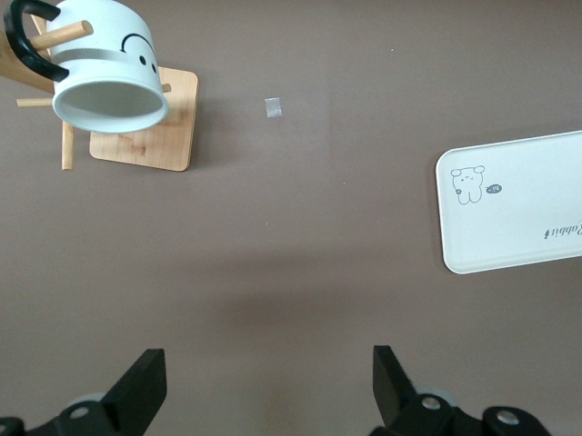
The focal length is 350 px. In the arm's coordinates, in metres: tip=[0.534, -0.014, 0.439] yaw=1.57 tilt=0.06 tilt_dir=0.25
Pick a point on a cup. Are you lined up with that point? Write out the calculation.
Cup: pixel (104, 72)
Where the gripper would land: (283, 220)
Offset right in the picture: about -0.136 m
Offset up in the picture: about 0.166 m
Picture right, in the arm's axes = (cos(yaw), sin(yaw)) = (cos(1.57), sin(1.57)) = (0.001, 1.000)
Picture up, in the arm's axes = (-sin(yaw), cos(yaw)) = (-1.000, 0.001)
Move = offset right * picture right + offset up * picture up = -0.136 * (0.001, 1.000) + 0.166 * (-1.000, 0.001) = (-0.166, -0.136) m
New position = tip + move = (0.534, -0.014) + (-0.166, -0.136) = (0.368, -0.150) m
Distance to move = sqrt((-0.166)^2 + (-0.136)^2) = 0.215 m
Lined up (within 0.02 m)? 0.215 >= 0.02, so no
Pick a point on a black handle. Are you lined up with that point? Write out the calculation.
Black handle: pixel (23, 49)
Where the gripper would land: (283, 220)
Offset right in the picture: about -0.183 m
Offset up in the picture: about 0.177 m
Picture right, in the arm's axes = (cos(yaw), sin(yaw)) = (cos(1.57), sin(1.57)) = (0.001, 1.000)
Picture up, in the arm's axes = (-sin(yaw), cos(yaw)) = (-1.000, 0.001)
Move = offset right * picture right + offset up * picture up = -0.183 * (0.001, 1.000) + 0.177 * (-1.000, 0.001) = (-0.177, -0.183) m
New position = tip + move = (0.534, -0.014) + (-0.177, -0.183) = (0.357, -0.197) m
Distance to move = sqrt((-0.177)^2 + (-0.183)^2) = 0.255 m
Lined up (within 0.02 m)? 0.255 >= 0.02, so no
